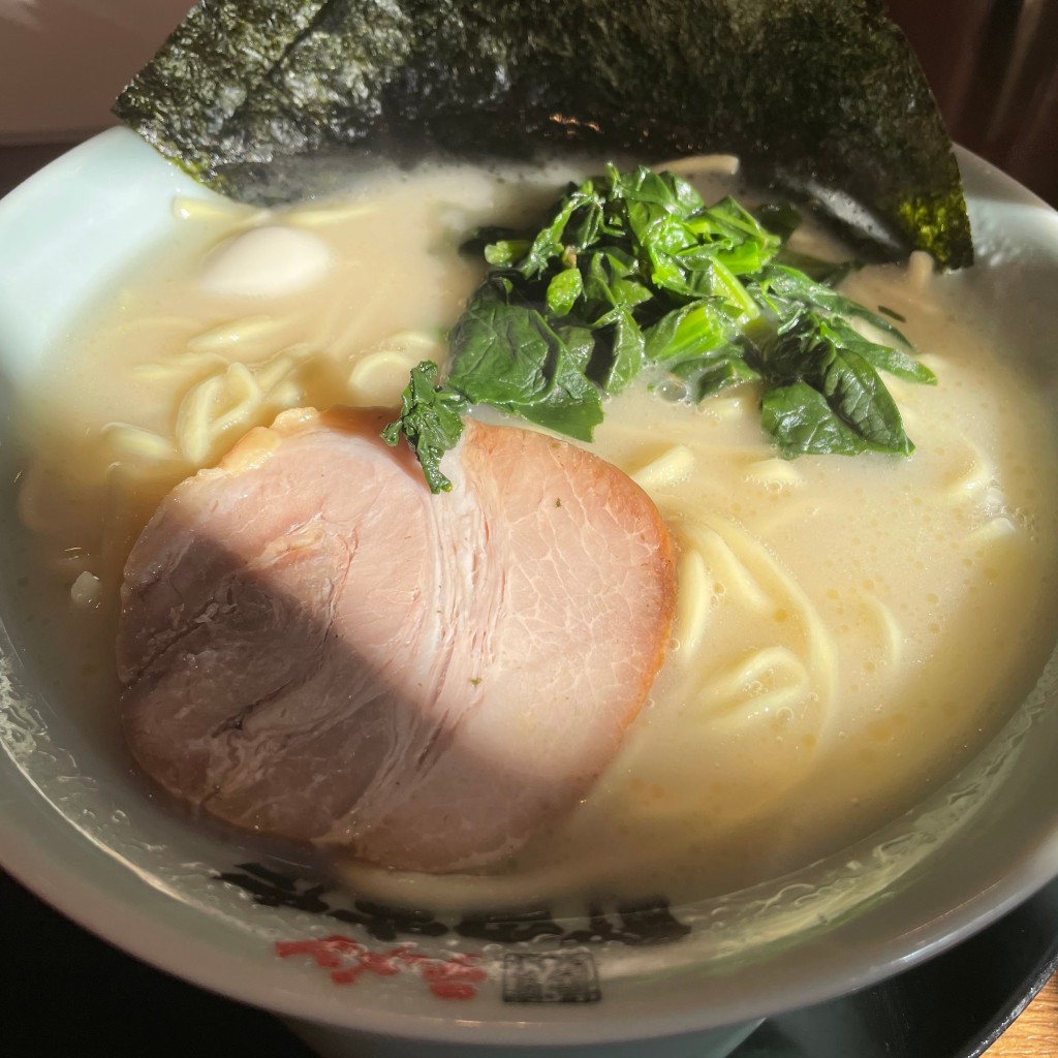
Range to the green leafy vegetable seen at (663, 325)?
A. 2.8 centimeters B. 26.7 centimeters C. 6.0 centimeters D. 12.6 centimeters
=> B
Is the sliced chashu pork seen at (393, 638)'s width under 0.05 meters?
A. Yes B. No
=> B
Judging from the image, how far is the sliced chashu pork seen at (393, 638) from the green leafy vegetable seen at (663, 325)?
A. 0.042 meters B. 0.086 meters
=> B
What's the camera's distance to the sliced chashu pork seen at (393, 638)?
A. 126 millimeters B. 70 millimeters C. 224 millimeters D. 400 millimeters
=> C
